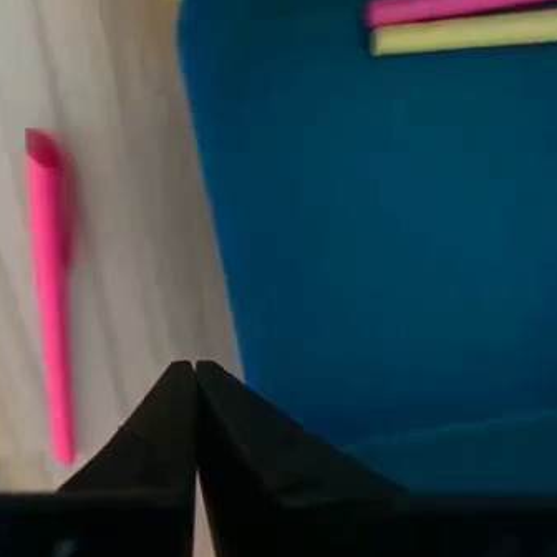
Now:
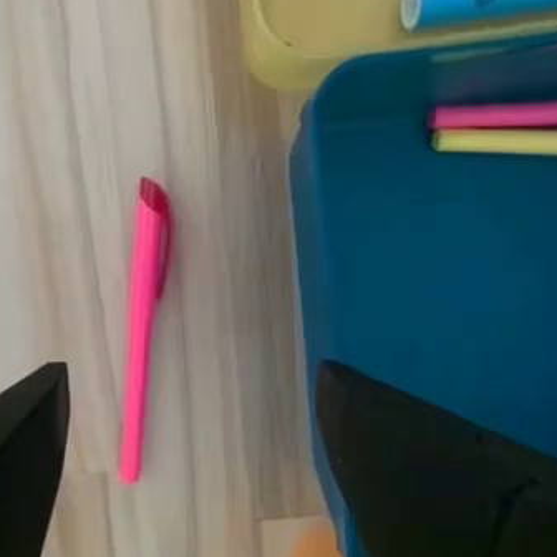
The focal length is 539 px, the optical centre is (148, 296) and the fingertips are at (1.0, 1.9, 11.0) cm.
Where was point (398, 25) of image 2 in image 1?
out of view
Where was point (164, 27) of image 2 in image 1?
out of view
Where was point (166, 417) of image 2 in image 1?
[92, 372]
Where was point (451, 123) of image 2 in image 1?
[390, 18]
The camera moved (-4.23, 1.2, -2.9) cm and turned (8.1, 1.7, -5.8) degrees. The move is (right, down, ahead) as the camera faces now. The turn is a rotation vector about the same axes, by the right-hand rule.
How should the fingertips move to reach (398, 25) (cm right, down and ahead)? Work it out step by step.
In image 1: out of view, so can't triangulate
Depth ≈ 22.1 cm
Right of the camera ≈ 10.4 cm
Down from the camera ≈ -11.3 cm
From the fingertips = (right, down, depth) - fingertips = (10.4, -11.3, 22.1) - (1.0, 1.9, 11.0) = (9.4, -13.2, 11.1) cm
Between the fingers? no
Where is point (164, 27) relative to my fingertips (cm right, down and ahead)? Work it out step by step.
In image 1: out of view, so can't triangulate
Depth ≈ 22.9 cm
Right of the camera = (x - centre x) · depth / focal length = (164 - 148) · 22.9 / 539 = 0.7 cm
Down from the camera = (y - centre y) · depth / focal length = (27 - 296) · 22.9 / 539 = -11.4 cm
From the fingertips = (right, down, depth) - fingertips = (0.7, -11.4, 22.9) - (1.0, 1.9, 11.0) = (-0.3, -13.3, 11.9) cm
Between the fingers? no
